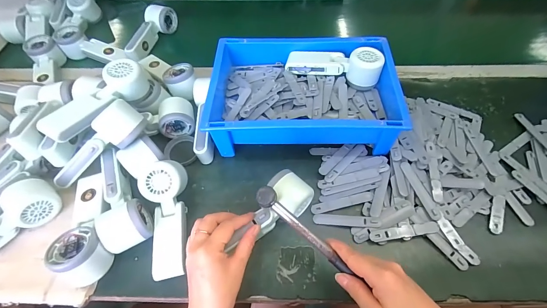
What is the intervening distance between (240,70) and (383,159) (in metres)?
0.31

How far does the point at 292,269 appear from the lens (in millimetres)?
372

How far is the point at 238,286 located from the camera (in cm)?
31.4

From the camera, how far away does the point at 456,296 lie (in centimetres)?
33.8

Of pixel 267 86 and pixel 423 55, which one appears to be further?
pixel 423 55

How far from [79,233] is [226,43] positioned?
0.37m

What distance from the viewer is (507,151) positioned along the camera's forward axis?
1.455ft

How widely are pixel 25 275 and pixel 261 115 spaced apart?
40.4 cm

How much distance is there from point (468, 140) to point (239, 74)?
0.42 meters

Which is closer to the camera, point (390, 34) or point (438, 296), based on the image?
point (438, 296)

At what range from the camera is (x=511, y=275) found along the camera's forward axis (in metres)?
0.35

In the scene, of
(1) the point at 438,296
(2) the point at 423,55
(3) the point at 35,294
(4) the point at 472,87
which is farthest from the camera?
(2) the point at 423,55

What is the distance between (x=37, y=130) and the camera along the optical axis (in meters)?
0.40

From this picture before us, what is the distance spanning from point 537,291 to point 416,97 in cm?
33.9

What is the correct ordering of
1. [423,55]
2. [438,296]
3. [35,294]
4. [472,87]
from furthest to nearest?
[423,55], [472,87], [35,294], [438,296]

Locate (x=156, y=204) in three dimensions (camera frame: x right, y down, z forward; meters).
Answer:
(-0.171, 0.074, 0.412)

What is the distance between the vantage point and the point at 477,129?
46.8cm

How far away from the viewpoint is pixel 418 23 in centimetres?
123.2

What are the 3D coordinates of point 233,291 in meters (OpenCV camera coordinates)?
(-0.044, 0.152, 0.310)

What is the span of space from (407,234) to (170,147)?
40.1 cm

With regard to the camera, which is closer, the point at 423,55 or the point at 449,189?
the point at 449,189

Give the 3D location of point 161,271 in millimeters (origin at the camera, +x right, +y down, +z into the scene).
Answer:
(-145, 152, 366)

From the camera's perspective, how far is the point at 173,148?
0.49 meters
